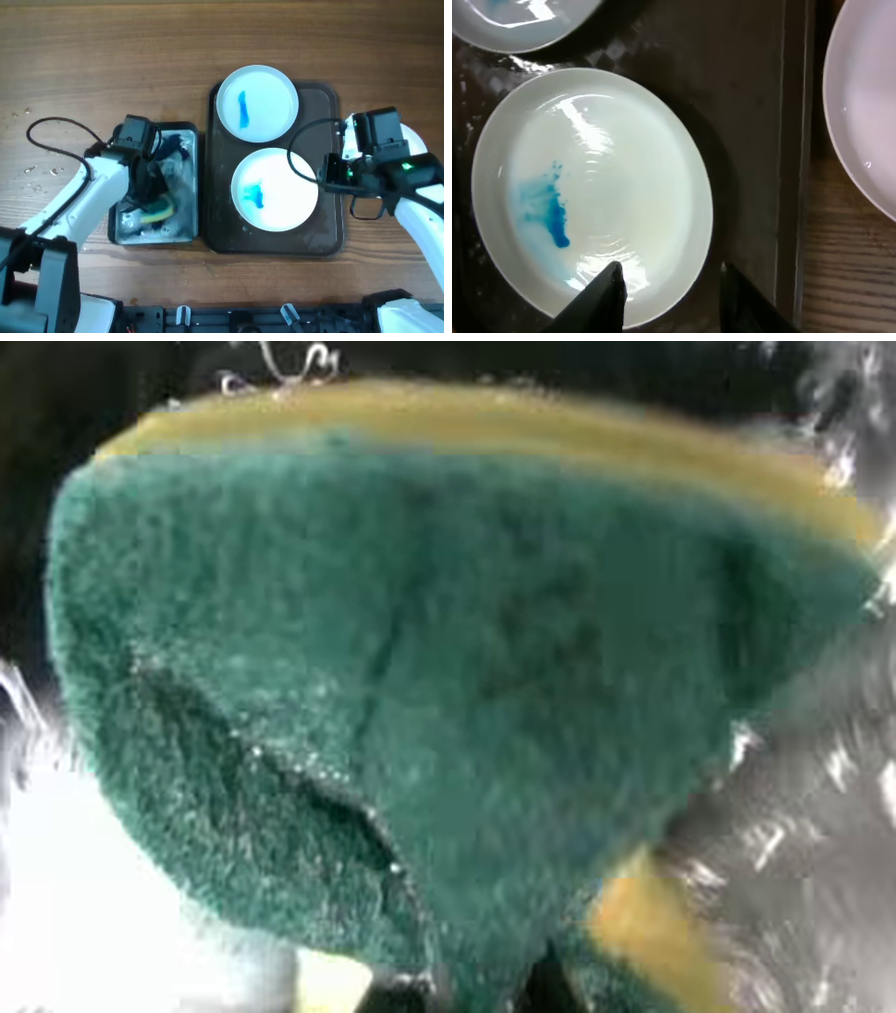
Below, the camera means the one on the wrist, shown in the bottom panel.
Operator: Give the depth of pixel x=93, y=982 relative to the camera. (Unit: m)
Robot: It's roughly 0.114 metres from the lens.
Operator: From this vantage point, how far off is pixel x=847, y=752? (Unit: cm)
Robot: Looks like 9.6 centimetres.
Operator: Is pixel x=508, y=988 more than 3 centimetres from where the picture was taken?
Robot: yes
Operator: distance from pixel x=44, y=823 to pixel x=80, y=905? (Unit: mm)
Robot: roughly 13 millimetres
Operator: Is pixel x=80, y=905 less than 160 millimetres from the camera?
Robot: yes
